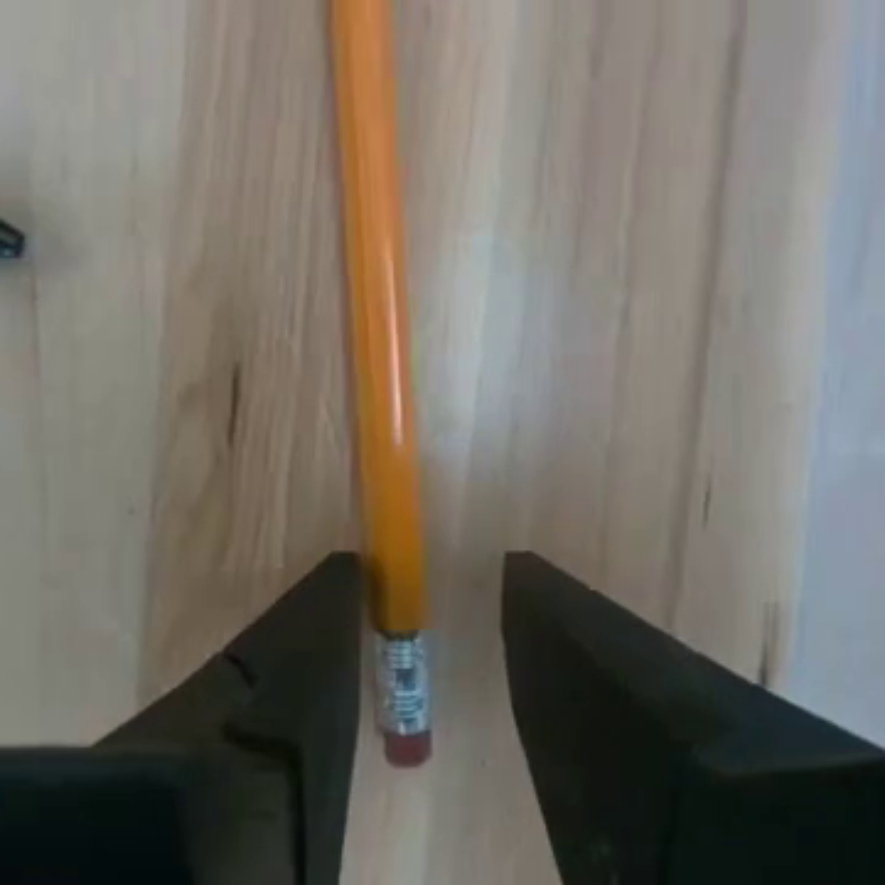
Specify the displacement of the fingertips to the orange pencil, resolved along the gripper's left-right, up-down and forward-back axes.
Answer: 0.008 meters left, 0.060 meters up, 0.017 meters forward
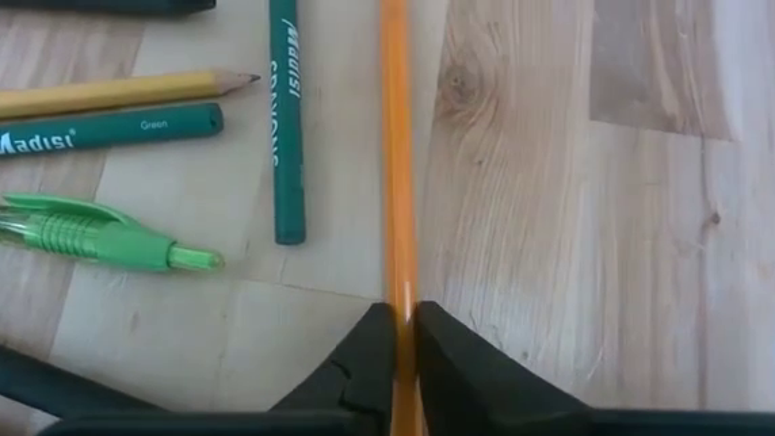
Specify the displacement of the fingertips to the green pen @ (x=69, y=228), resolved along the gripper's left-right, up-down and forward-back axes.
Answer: 0.082 meters left, 0.022 meters up, 0.007 meters forward
